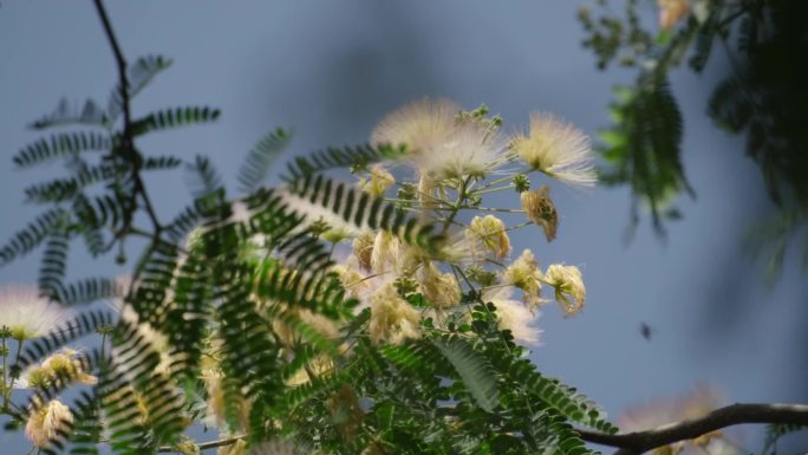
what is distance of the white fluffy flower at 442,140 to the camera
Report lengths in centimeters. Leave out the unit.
76.7

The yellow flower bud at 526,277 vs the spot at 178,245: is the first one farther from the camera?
Yes.

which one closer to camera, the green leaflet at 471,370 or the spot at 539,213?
green leaflet at 471,370

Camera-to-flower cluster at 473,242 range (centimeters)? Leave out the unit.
85.7

